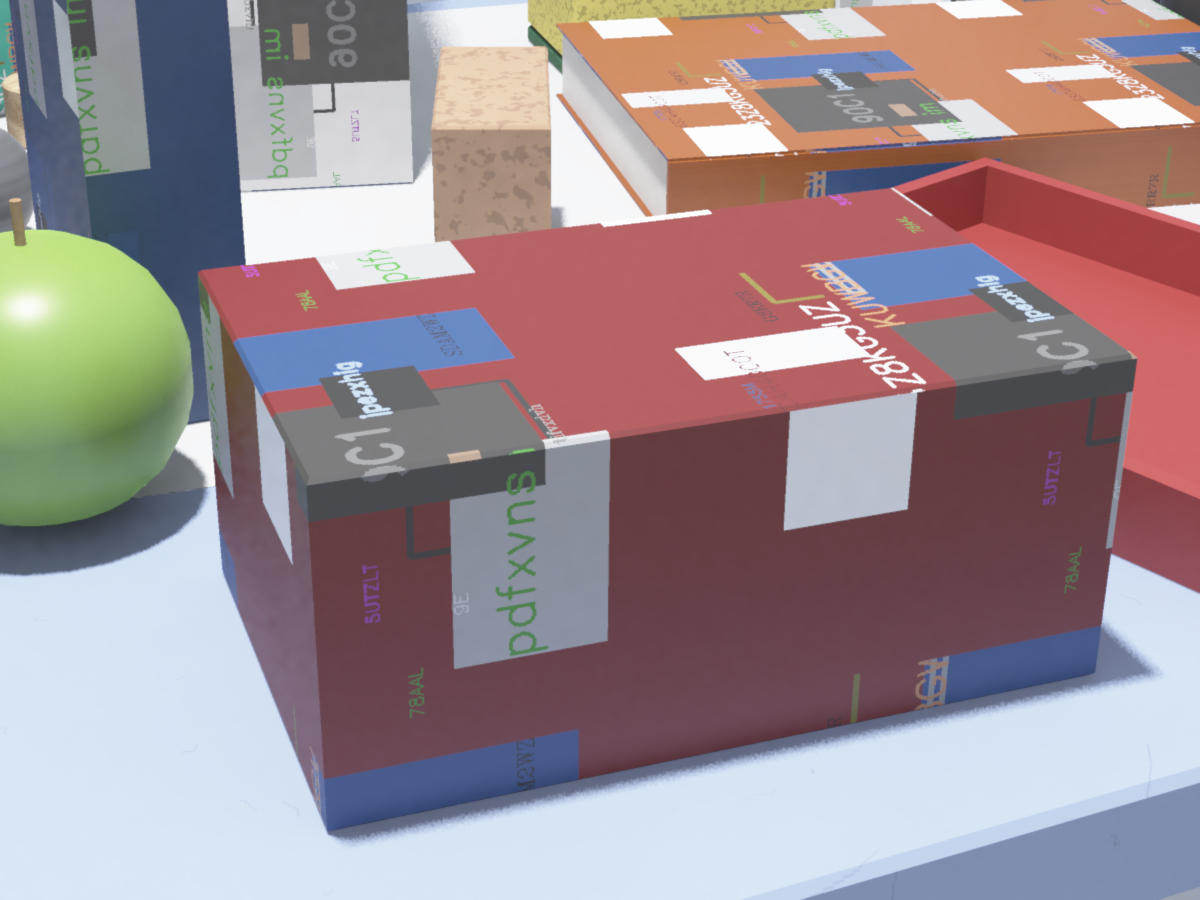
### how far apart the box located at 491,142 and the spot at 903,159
5.8 in

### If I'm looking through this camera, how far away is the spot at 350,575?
13.8 in

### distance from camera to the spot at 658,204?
25.5 in

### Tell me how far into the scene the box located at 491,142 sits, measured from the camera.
22.0 in

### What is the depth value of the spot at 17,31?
21.3 in

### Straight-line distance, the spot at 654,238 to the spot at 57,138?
6.4 in

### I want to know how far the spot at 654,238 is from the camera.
17.4 in

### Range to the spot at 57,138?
20.1 in

